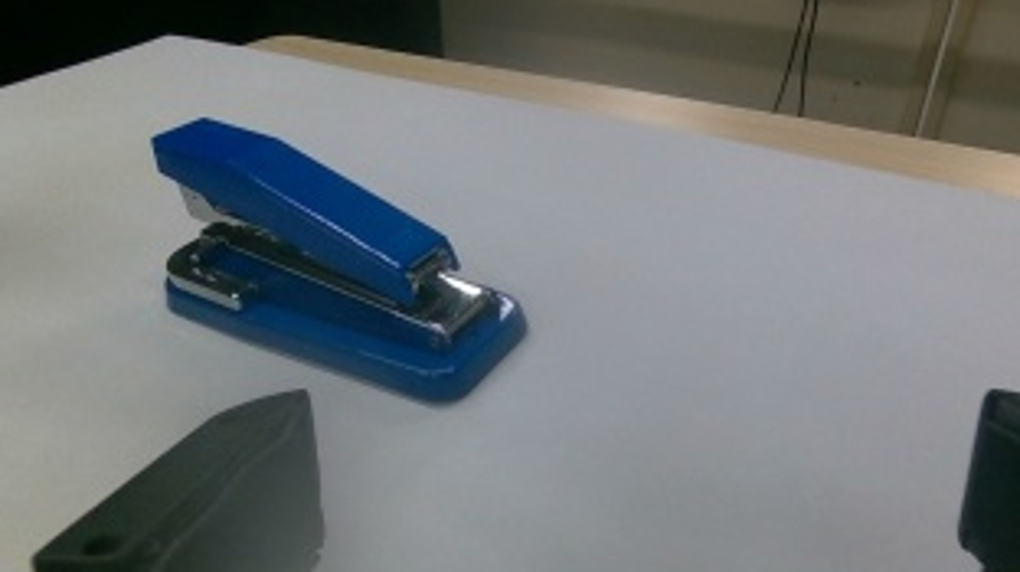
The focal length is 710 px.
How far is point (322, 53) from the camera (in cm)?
57.1
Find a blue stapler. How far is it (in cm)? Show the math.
Location: (312, 272)
Edges: (293, 354), (357, 186)
Size in the image = √((357 - 293)² + (354 - 186)²) = 180 px
Physical size ≈ 5.8 cm
Distance from the camera = focal length × physical size / size in the image = 710 × 5.8 / 180 = 22.9 cm
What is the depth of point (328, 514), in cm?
18.5
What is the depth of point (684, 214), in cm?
30.0
